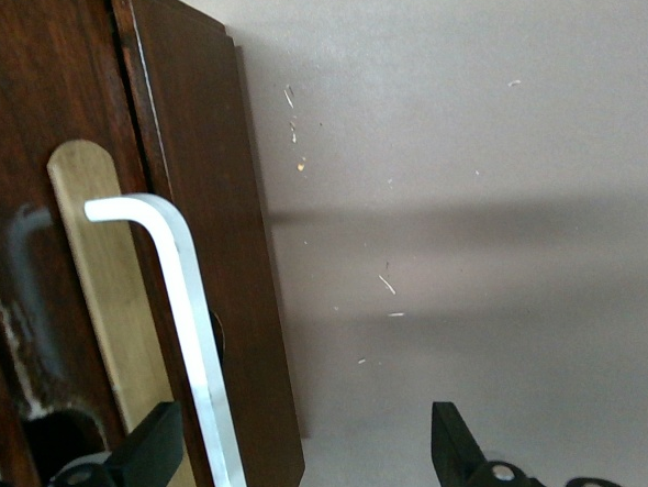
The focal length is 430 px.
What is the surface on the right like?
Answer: It is a plain grey surface with small light chips scattered on it.
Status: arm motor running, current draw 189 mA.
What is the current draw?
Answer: The current draw is 189 mA.
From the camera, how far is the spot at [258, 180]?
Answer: 11.9 inches
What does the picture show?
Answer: A dark brown wooden piece with a white bent bar handle on a pale wooden strip, next to a plain grey surface with small bits of debris, with black gripper fingers at the bottom edge.
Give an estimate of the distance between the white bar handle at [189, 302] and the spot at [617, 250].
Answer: 10.2 inches
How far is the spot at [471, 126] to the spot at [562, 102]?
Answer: 2.1 inches
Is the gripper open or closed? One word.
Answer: Open
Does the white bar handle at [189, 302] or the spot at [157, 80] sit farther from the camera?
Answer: the spot at [157, 80]
